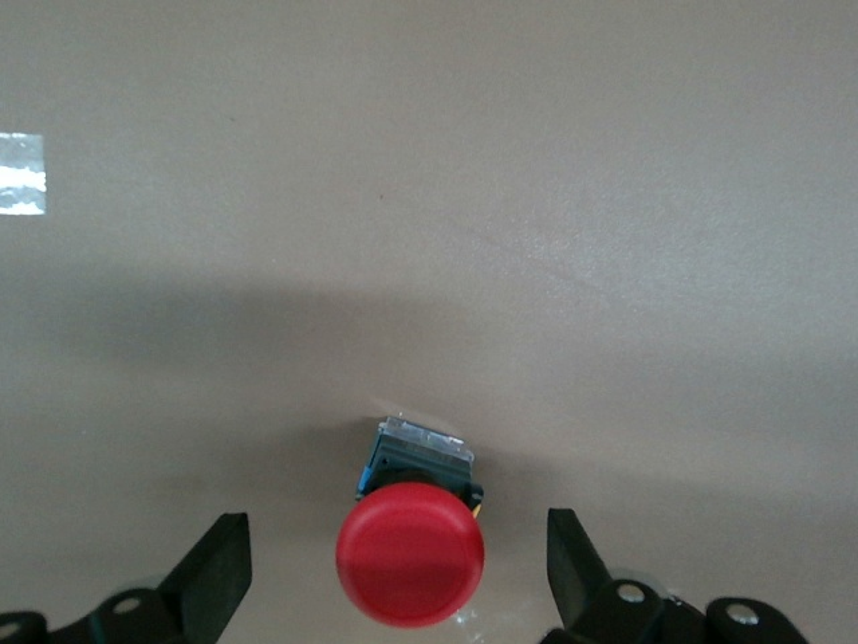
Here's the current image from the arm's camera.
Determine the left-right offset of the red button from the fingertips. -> 0.4 centimetres to the right
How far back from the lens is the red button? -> about 13.2 centimetres
